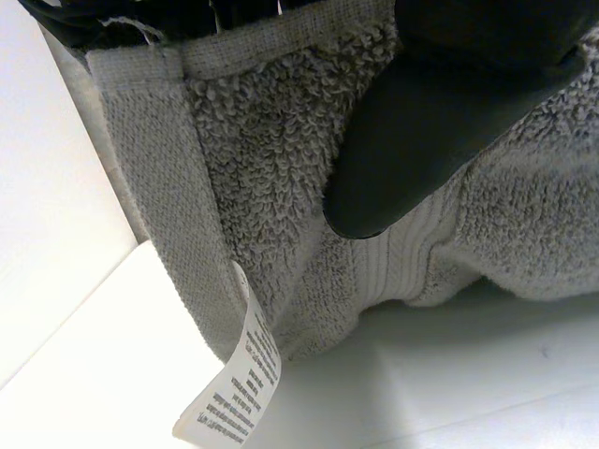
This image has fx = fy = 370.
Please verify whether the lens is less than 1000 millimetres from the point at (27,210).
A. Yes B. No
A
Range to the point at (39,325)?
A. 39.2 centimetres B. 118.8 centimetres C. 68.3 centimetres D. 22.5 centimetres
A
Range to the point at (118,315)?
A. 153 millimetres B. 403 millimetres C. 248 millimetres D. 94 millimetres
B
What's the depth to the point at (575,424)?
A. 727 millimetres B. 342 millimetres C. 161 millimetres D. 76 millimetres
C
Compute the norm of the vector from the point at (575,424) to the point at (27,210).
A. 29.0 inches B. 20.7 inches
B
